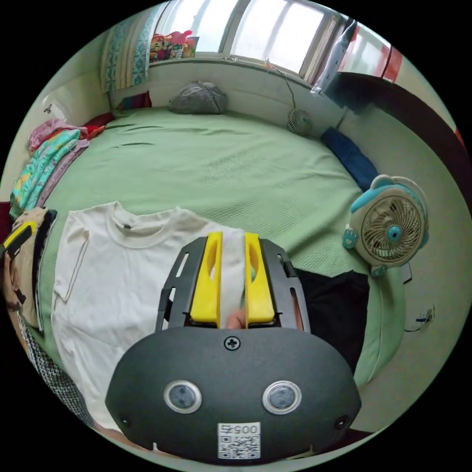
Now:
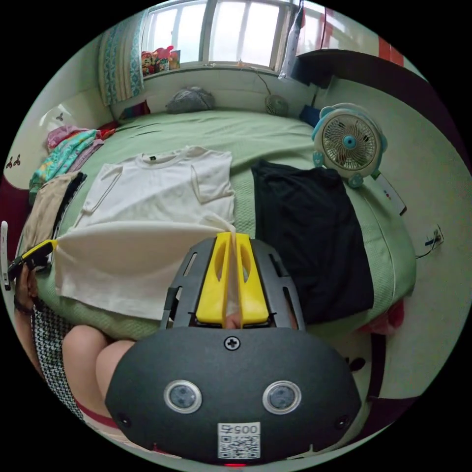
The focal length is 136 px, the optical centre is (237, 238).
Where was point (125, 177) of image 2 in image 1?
[93, 252]
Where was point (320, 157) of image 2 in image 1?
[354, 238]
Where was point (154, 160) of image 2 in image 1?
[129, 229]
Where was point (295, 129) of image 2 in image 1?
[320, 165]
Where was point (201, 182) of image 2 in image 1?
hidden
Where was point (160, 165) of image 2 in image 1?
[138, 242]
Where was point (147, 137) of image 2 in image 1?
[132, 156]
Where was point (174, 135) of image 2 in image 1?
[167, 161]
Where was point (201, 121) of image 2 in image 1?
[207, 135]
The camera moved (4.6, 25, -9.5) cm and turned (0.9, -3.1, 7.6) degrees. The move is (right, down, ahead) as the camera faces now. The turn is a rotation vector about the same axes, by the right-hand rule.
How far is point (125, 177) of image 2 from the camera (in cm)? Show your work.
In image 1: (93, 252)
Lens distortion: too large to triangulate
Estimated depth ≈ 30.1 cm
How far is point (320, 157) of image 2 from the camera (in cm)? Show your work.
In image 1: (354, 238)
Lens distortion: too large to triangulate
Estimated depth ≈ 38.6 cm
